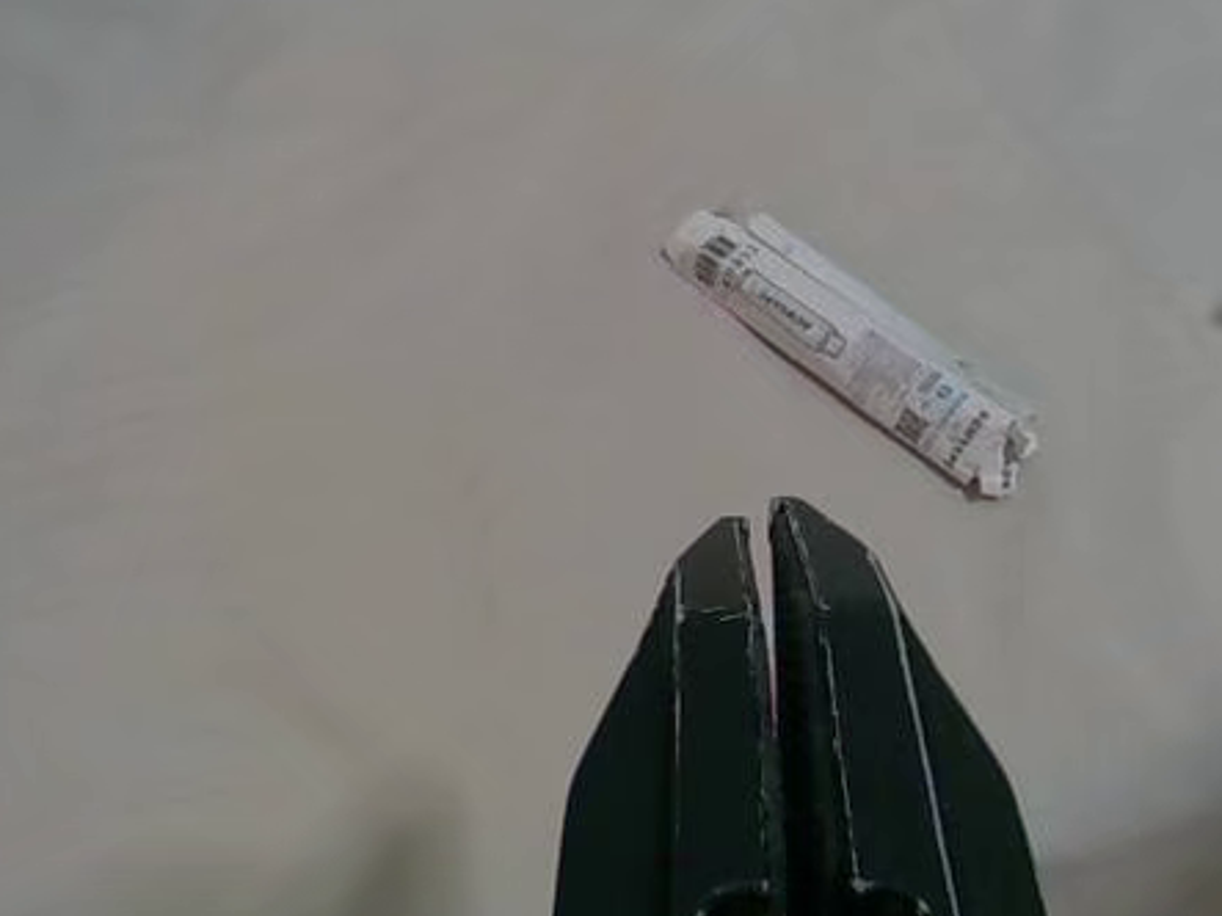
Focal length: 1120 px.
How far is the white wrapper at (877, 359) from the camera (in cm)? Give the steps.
Physical span ≈ 14.7 cm
Endpoints: (689, 218), (1018, 465)
Span in pixels = √((1018 − 689)² + (465 − 218)²) = 411 px
Depth = focal length × physical span / span in pixels = 1120 × 14.7 / 411 = 40.1 cm
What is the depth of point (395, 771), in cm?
30.8
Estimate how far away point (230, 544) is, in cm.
35.3
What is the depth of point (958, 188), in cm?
42.9
